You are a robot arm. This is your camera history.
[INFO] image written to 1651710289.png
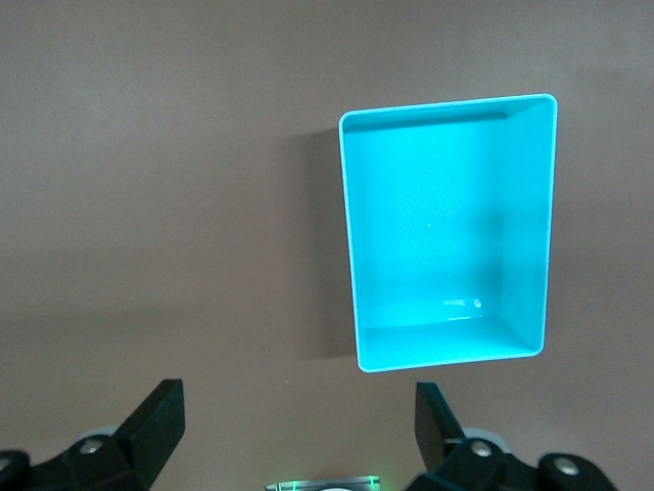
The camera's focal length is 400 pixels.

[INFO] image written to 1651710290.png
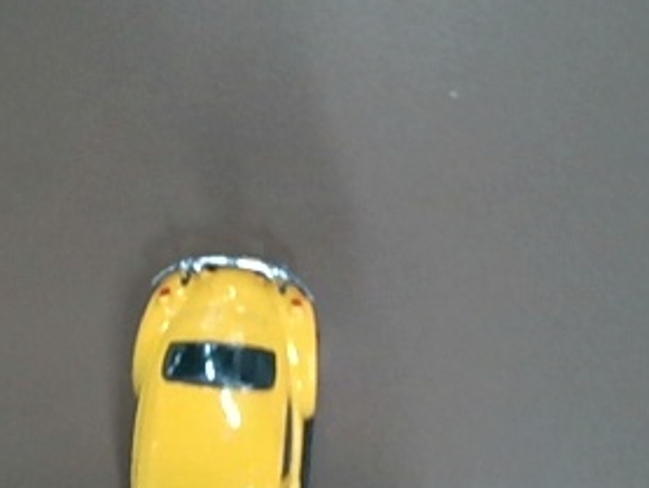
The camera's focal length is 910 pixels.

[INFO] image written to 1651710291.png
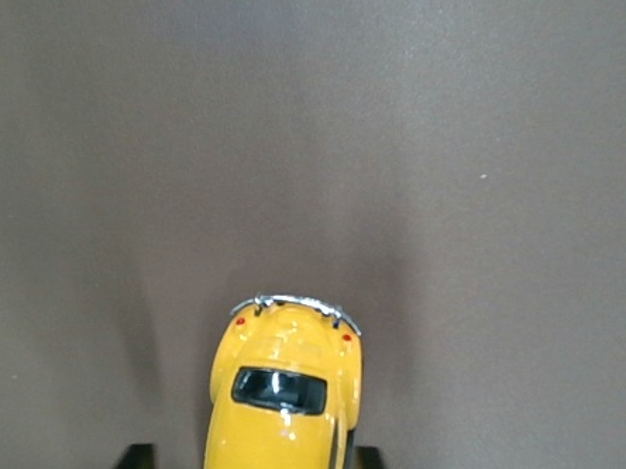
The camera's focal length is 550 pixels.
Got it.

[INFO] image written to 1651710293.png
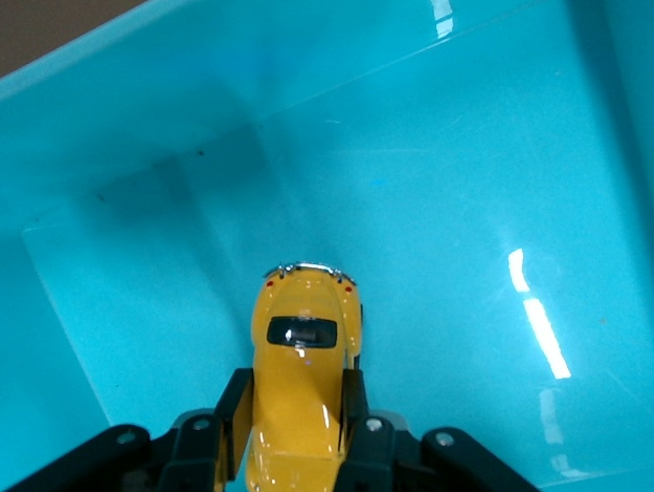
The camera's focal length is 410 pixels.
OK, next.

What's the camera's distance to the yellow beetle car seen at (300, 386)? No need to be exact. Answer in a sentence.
From the lens, the yellow beetle car seen at (300, 386) is about 6 in away.
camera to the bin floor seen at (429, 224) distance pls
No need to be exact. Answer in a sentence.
The camera is separated from the bin floor seen at (429, 224) by 7 in.
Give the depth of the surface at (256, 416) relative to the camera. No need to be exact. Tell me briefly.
The surface at (256, 416) sits 6 in from the camera.
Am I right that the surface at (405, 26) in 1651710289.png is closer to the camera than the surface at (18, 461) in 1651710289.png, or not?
no
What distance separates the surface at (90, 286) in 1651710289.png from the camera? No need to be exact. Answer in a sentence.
The z-distance from the camera to the surface at (90, 286) in 1651710289.png is 22 in.
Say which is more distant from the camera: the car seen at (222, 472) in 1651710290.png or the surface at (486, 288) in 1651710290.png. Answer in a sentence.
Between the car seen at (222, 472) in 1651710290.png and the surface at (486, 288) in 1651710290.png, the object deeper in the scene is the surface at (486, 288) in 1651710290.png.
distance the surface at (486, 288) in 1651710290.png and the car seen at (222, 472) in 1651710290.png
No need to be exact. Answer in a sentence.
The Euclidean distance from the surface at (486, 288) in 1651710290.png to the car seen at (222, 472) in 1651710290.png measures 3 in.
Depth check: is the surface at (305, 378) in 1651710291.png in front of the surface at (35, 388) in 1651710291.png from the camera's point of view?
yes
